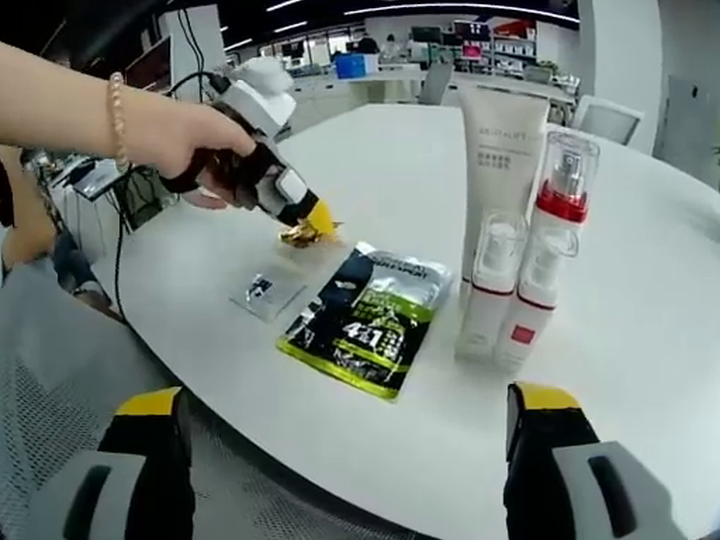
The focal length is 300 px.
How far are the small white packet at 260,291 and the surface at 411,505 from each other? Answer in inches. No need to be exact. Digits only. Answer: 10
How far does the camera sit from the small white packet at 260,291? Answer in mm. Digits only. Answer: 306
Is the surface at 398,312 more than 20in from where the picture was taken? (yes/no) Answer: No
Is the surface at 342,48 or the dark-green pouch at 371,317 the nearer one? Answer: dark-green pouch at 371,317
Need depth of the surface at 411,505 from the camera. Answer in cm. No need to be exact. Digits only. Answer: 14
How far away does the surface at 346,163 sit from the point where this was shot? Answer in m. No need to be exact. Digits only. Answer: 0.56
